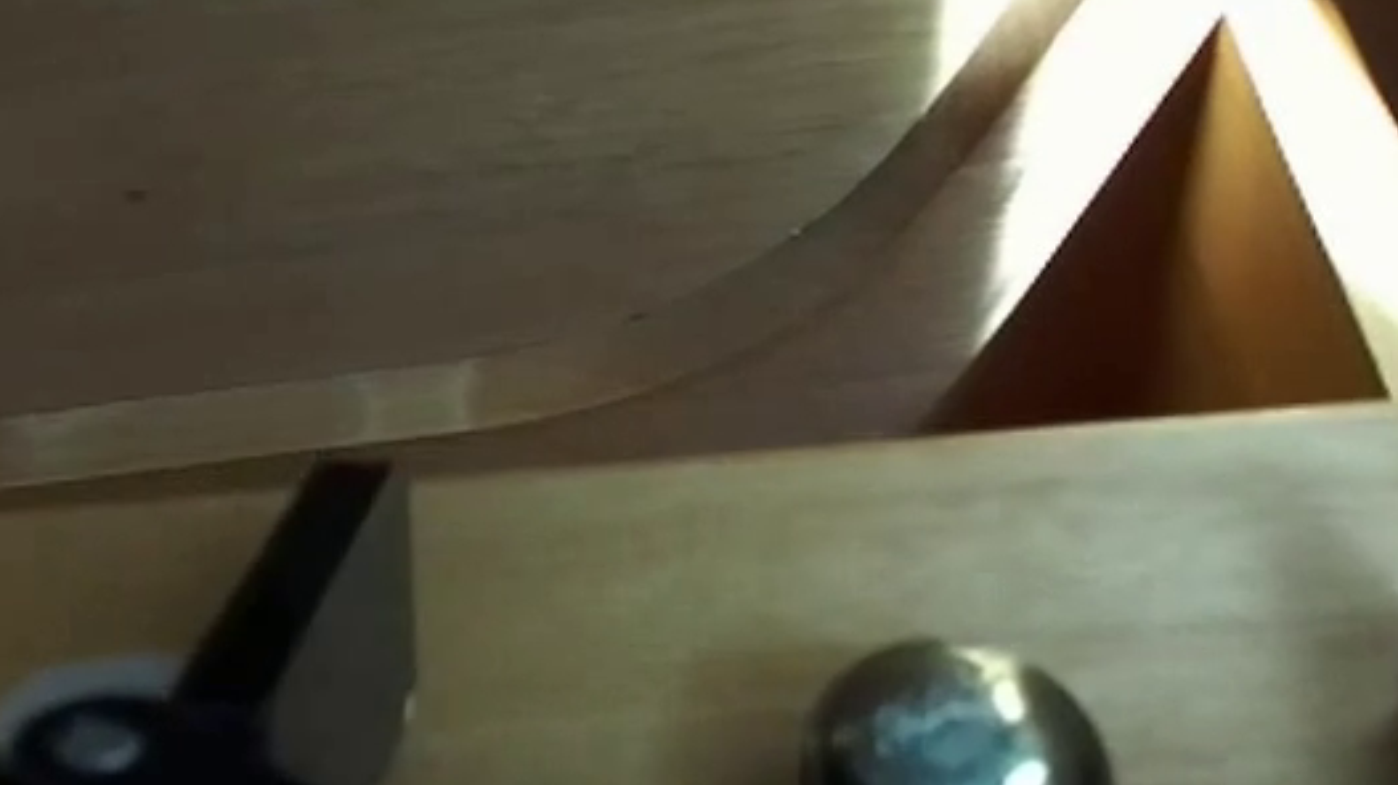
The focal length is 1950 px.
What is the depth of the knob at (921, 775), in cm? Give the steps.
Real span ≈ 2.1 cm
Opposite edges: (799, 773), (1112, 779)
Apparent span = √((1112 - 799)² + (779 - 773)²) = 313 px
Depth = focal length × real span / apparent span = 1950 × 2.1 / 313 = 13.1 cm
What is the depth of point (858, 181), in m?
0.373
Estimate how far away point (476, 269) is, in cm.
38.5
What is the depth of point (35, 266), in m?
0.372
